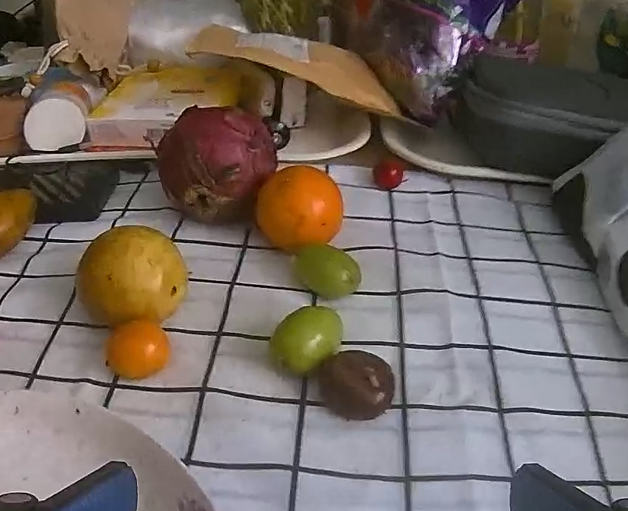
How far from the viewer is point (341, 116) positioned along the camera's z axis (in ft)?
1.63

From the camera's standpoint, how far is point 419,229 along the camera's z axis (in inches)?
14.76

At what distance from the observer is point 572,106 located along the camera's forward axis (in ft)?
1.24

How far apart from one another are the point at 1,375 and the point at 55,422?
79mm

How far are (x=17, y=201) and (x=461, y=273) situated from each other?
29.2cm

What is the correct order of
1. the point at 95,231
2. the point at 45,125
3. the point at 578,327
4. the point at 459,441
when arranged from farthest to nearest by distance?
the point at 45,125
the point at 95,231
the point at 578,327
the point at 459,441

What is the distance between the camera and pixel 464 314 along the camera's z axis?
0.998 ft

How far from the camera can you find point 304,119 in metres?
0.50

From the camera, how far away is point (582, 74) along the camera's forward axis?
0.44 m

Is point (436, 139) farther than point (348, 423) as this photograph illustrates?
Yes

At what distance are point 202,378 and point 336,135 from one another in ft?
0.87

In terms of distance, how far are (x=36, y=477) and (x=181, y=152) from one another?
208mm

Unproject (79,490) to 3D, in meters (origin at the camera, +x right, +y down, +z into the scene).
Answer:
(-0.048, 0.046, 0.100)

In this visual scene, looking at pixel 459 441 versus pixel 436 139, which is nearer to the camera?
pixel 459 441

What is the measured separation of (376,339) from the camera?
0.29m

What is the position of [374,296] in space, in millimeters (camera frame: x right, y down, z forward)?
(34, 23, 319)

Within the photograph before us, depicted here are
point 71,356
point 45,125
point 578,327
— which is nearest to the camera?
point 71,356

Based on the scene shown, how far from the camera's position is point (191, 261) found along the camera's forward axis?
34.3 centimetres

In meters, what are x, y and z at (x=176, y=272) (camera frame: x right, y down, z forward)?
(-0.069, 0.008, 0.281)

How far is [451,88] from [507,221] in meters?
0.13

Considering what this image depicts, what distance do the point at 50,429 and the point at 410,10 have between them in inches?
16.02

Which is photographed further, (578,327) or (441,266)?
(441,266)

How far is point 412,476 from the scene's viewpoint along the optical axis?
22.3cm
